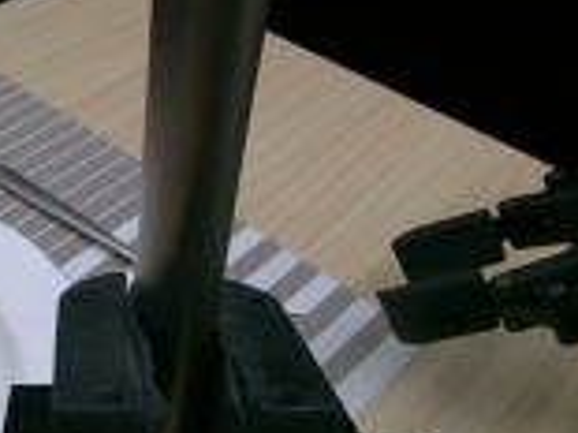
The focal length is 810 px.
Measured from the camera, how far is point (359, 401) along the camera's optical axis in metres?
0.360

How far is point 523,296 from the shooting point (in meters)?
0.300

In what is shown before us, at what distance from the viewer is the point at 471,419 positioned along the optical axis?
366 millimetres

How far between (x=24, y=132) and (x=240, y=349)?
1.311ft

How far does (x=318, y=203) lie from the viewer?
18.00 inches

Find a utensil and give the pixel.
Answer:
(210,83)

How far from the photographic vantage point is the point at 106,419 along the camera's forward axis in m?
0.073

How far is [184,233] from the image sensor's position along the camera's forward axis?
0.083m

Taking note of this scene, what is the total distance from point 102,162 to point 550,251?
0.779 feet

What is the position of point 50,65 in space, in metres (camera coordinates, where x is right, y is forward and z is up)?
(-0.152, 0.512, 0.098)

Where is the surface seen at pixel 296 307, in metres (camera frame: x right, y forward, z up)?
(0.002, 0.394, -0.044)

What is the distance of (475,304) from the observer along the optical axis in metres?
0.315

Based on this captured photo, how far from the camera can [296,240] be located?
0.431 metres
